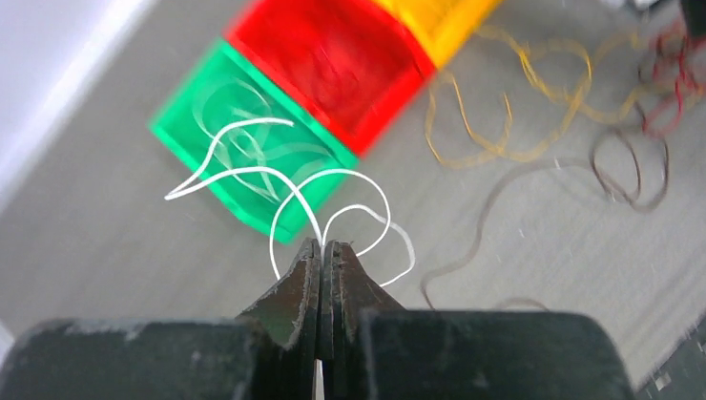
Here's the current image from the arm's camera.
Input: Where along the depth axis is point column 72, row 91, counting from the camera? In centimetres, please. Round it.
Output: 53 centimetres
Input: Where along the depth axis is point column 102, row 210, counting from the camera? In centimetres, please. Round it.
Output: 51 centimetres
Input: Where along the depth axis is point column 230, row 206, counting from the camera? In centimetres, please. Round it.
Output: 40 centimetres
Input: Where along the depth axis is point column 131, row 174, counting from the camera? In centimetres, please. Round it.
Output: 51 centimetres
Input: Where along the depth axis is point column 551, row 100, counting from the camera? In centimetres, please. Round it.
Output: 44 centimetres
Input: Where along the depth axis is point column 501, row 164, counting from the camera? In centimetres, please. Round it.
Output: 44 centimetres
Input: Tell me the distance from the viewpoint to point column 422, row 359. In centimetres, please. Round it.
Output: 3 centimetres
